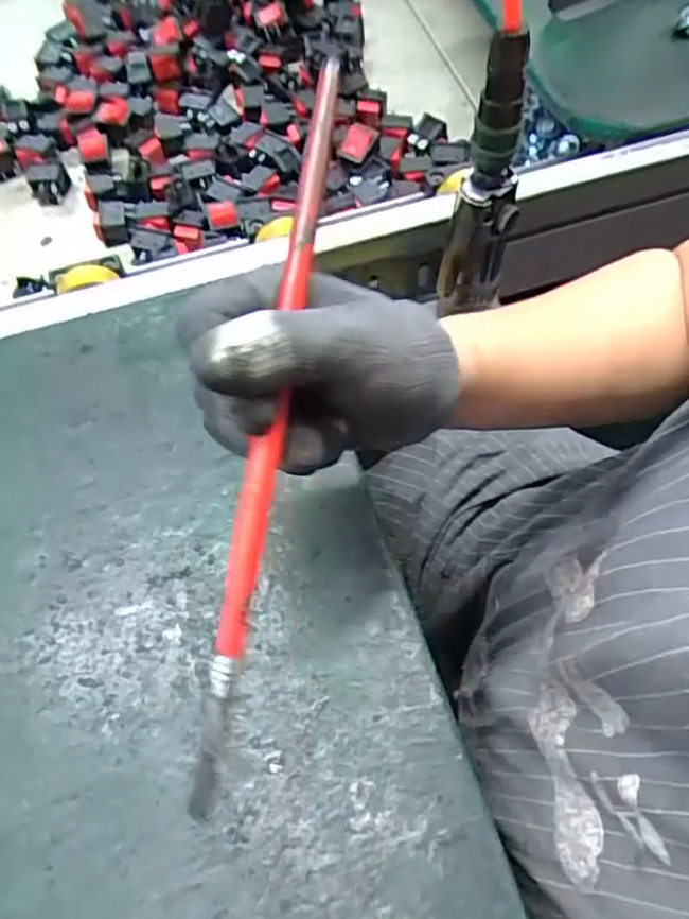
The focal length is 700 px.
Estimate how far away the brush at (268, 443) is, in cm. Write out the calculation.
Opposite edges: (337, 68), (194, 817)
True size parallel to the image plane ≈ 26.8 cm
Apparent size = √((337 - 194)² + (817 - 68)²) = 763 px
Depth = focal length × true size / apparent size = 700 × 26.8 / 763 = 24.6 cm
